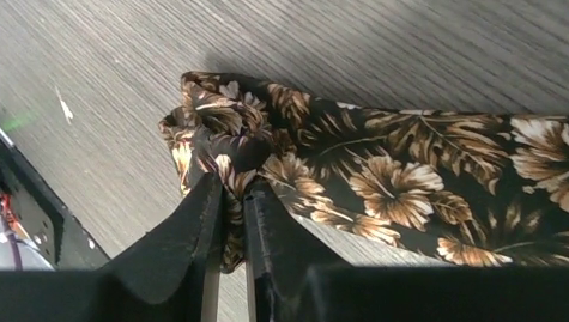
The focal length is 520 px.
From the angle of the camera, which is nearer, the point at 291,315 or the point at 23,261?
the point at 291,315

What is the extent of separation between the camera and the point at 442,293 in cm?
3.5

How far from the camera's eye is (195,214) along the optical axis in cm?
10.6

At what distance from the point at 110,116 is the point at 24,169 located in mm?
169

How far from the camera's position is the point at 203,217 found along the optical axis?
10.6 centimetres

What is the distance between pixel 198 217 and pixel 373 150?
0.179 ft

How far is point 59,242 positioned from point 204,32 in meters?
0.276

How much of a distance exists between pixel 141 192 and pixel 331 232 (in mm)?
123

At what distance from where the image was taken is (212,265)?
11.0 cm

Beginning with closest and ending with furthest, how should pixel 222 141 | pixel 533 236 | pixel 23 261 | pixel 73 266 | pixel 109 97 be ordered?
pixel 533 236 < pixel 222 141 < pixel 109 97 < pixel 73 266 < pixel 23 261

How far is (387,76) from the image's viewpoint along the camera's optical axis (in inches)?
5.40

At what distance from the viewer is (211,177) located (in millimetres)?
135

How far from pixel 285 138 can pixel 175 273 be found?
0.085 m

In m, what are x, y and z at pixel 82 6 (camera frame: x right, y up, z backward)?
(-0.091, 0.069, -0.221)

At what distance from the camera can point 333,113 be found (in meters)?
0.143

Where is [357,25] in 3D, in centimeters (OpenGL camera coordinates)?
(1.9, 3.6, -13.5)

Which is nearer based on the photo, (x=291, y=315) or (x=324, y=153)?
(x=291, y=315)

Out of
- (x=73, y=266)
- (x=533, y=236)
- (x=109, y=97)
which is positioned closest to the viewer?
(x=533, y=236)

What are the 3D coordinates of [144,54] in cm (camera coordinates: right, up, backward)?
(-5.8, 4.4, -20.6)

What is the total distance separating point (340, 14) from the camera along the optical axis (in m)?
0.137

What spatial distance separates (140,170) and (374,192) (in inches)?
5.78

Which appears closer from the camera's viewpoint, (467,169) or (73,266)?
(467,169)

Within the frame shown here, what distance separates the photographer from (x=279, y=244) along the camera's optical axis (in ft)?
0.300
